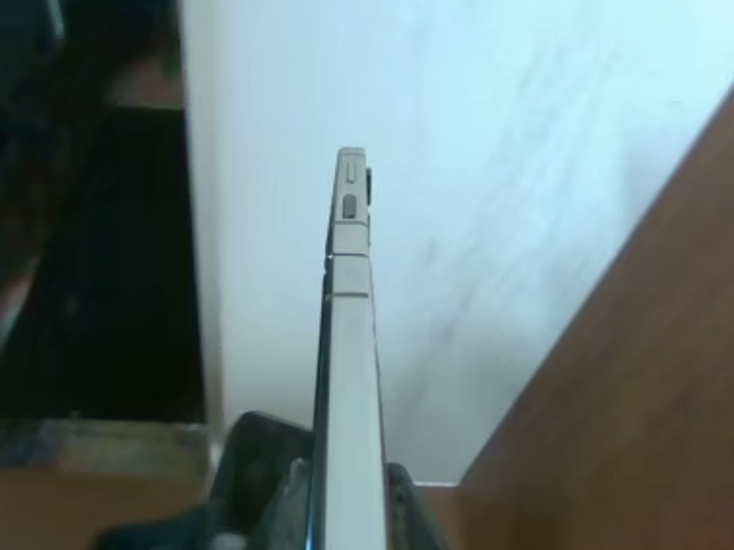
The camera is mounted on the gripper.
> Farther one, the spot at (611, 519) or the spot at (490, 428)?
spot at (490, 428)
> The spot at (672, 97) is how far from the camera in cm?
45.6
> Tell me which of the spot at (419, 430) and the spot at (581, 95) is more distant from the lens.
spot at (419, 430)
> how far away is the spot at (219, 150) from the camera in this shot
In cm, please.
50.3
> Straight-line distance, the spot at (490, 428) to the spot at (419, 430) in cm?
9.6
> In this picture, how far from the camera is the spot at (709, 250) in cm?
45.8
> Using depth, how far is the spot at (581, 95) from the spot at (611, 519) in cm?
36.0
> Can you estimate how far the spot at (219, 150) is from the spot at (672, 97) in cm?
34.7
